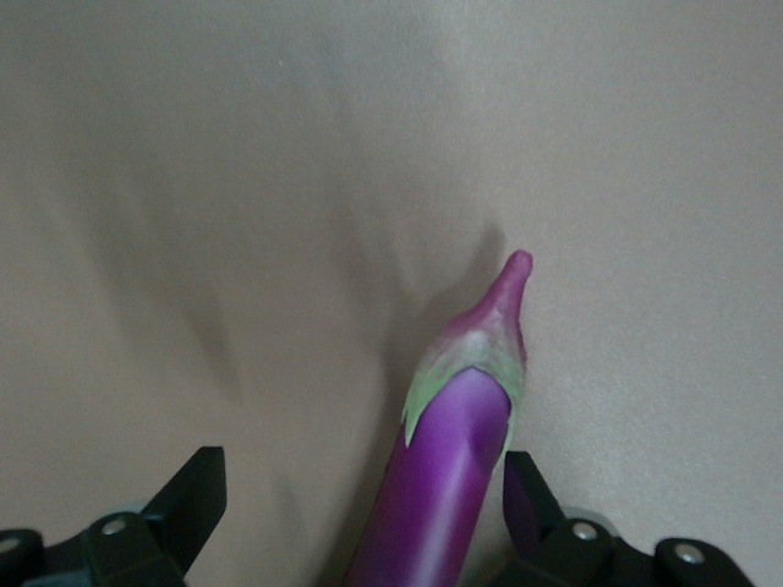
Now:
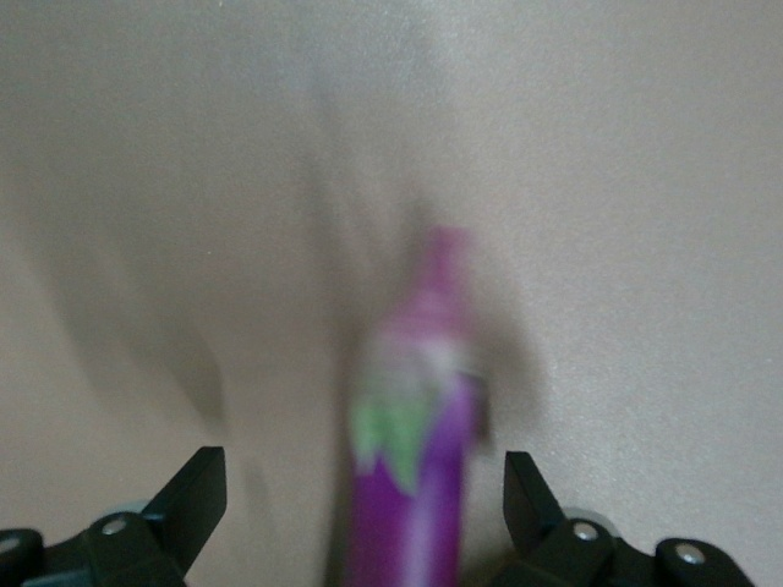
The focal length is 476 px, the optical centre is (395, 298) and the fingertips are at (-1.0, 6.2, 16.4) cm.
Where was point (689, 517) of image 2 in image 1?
[690, 517]
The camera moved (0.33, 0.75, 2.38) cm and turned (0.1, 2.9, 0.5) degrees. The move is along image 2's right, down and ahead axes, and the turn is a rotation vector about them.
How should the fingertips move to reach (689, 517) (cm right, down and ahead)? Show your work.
Match in image 1: (690, 517)
Lens distortion: small
Without the rotation = (690, 517) rotated by (-0.1, -2.9, -0.5) degrees = (660, 509)
Parallax in x = 660 − 689 = -29 px
Pixels from centre = 660 − 395 = 265 px
Depth = (focal length × move right − pixels from centre × move ahead) / parallax = (476 × 0.33 − 265 × 2.38) / (-29) = (157.08 − 630.7) / (-29) = -473.62 / (-29) = 16.3 cm
Right of the camera ≈ 10.2 cm
Down from the camera ≈ 7.6 cm
From the fingertips = (right, down, depth) − fingertips = (10.2, 7.6, 16.3) − (-1.0, 6.2, 16.4) = (11.2, 1.4, -0.1) cm
Between the fingers? no
